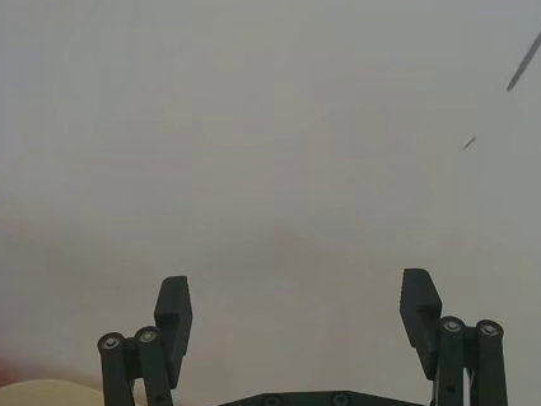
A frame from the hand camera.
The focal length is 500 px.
How far is point (481, 71) from where the picture was taken in centimetres? Roughly is fine. Number only. -> 18
Need depth of point (27, 94) from the camera. In centimetres, please. Roughly is fine. Number only. -> 24
Now determine: point (181, 66) or point (201, 358), which is farther from the camera? -> point (201, 358)
i need the depth for point (323, 234)
In centimetres, please. Roughly is fine. Number only. -> 23
